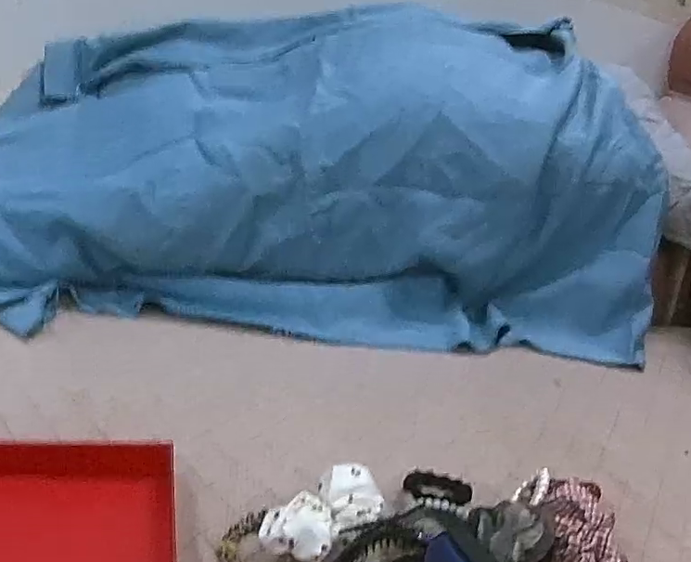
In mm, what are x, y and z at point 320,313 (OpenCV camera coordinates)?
(-29, 37, 651)

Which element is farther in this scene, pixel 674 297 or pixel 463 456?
pixel 674 297

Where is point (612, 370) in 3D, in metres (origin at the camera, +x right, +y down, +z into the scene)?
(0.334, 0.093, 0.641)

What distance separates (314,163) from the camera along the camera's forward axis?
643mm

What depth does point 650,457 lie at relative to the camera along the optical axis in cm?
48.8

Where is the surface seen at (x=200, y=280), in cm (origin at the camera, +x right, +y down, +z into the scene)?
(-16.9, -0.2, 65.6)

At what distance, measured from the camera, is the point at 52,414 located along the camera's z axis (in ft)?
1.415

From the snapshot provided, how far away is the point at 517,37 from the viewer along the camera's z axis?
0.860 metres

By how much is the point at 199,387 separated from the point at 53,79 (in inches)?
24.20

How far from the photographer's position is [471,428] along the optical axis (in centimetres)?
50.5

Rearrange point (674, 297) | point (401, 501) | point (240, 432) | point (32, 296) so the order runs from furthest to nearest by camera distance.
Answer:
point (674, 297)
point (32, 296)
point (240, 432)
point (401, 501)

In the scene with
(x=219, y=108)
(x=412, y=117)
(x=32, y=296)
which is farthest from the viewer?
(x=219, y=108)

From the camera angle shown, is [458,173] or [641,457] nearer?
[641,457]

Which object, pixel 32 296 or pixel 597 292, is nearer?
pixel 32 296

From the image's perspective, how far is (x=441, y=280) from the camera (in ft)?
2.286

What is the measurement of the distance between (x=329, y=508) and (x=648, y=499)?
0.303 metres

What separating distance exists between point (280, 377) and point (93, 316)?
0.244 meters

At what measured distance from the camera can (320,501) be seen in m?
0.332

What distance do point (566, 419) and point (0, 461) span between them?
513 mm

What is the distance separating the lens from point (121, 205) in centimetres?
62.0

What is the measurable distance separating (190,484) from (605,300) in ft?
1.863

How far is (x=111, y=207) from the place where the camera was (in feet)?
2.027

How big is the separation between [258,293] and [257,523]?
33.4cm
